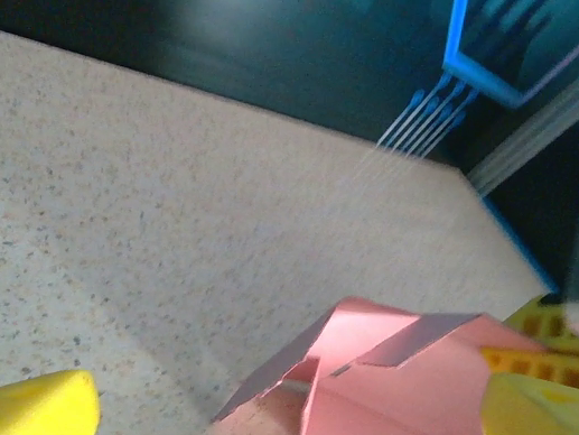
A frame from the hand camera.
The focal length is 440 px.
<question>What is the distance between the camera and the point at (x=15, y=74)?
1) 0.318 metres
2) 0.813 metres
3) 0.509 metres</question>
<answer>1</answer>
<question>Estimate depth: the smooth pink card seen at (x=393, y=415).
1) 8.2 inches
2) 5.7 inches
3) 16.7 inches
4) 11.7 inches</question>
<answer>4</answer>
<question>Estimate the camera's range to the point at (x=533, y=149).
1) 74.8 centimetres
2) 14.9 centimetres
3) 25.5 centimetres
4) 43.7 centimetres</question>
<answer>1</answer>
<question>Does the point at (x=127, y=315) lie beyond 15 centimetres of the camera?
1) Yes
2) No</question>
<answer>1</answer>
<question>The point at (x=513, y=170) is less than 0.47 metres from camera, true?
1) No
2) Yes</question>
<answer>1</answer>
